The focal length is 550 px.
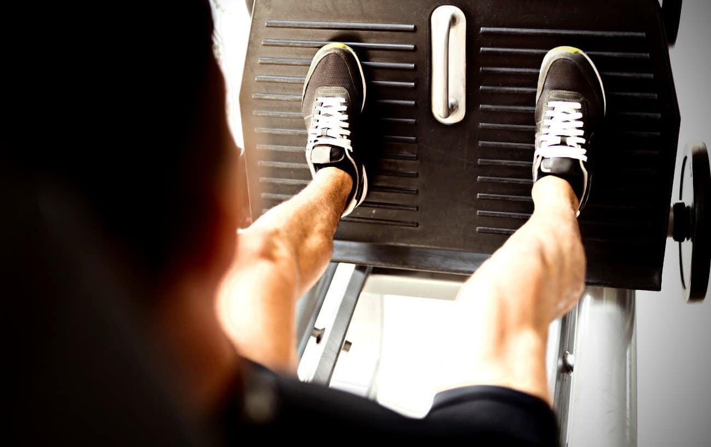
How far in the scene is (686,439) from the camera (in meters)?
1.19

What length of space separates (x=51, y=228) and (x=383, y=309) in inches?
46.5

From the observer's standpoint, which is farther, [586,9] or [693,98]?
[693,98]

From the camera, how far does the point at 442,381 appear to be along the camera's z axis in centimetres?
70

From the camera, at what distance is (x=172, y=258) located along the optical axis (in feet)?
1.48

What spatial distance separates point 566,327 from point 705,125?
2.09 feet

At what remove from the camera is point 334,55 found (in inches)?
46.3

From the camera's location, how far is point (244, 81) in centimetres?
126

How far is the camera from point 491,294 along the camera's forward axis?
780mm

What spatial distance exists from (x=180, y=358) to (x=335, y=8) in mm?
931

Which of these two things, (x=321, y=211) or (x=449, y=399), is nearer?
(x=449, y=399)

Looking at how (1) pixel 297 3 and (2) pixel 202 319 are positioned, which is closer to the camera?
(2) pixel 202 319

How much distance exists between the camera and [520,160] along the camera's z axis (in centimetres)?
120

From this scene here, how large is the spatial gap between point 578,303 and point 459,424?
2.45ft

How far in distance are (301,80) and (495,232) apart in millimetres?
555

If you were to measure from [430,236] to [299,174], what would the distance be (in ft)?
1.12

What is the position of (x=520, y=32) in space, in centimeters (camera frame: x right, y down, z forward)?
(33, -38, 111)

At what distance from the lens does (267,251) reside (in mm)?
836

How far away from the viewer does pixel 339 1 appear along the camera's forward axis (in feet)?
3.82

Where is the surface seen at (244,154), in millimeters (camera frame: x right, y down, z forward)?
(-266, -165, 1326)

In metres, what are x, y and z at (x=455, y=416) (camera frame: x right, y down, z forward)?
(0.10, 0.20, 0.58)

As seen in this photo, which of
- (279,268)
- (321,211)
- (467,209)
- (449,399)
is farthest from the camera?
(467,209)

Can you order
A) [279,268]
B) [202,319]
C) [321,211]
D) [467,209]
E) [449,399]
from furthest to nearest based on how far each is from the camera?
[467,209] → [321,211] → [279,268] → [449,399] → [202,319]
